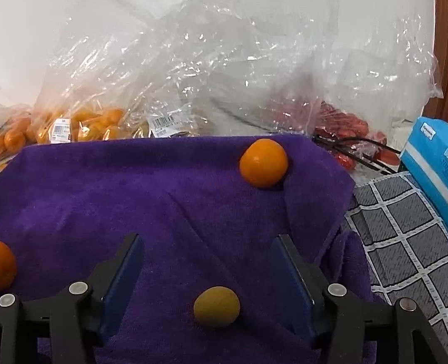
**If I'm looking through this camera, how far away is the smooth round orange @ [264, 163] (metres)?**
Close to 0.204 metres.

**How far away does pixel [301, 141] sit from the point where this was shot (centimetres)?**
Approximately 22.8 centimetres.

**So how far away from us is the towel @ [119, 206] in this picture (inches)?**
The camera is 8.4 inches from the towel @ [119, 206].

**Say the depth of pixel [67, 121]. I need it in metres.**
The depth is 0.292 metres.

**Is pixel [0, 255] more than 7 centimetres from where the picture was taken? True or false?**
True.

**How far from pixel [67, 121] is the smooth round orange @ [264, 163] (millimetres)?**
My estimate is 265 millimetres.

